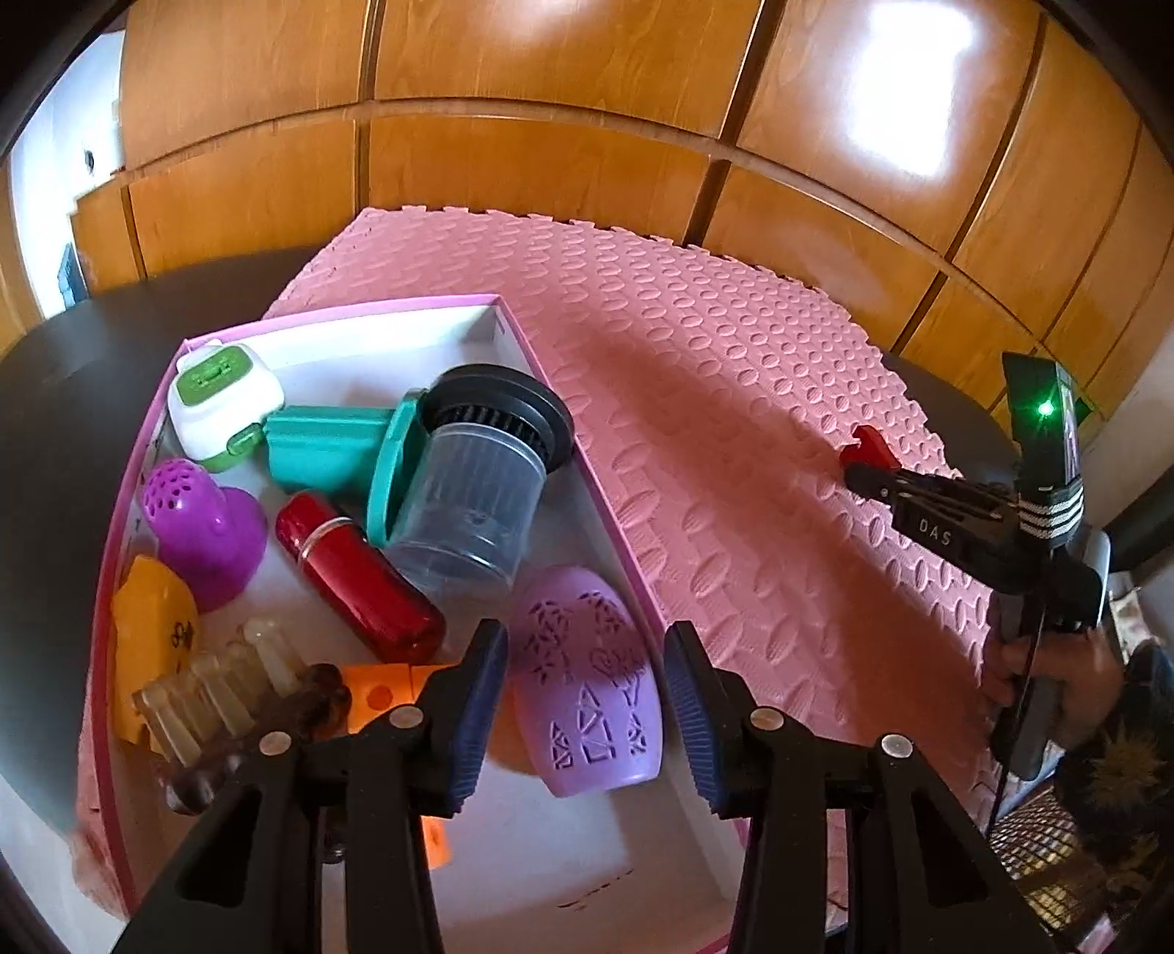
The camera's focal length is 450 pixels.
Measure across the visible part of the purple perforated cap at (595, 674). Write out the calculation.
Actual span ≈ 3.8 cm
Opposite edges: (513, 690), (649, 665)
Apparent span = √((649 - 513)² + (690 - 665)²) = 138 px
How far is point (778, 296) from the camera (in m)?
0.420
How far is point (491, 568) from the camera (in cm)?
12.6
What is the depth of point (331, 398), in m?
0.194
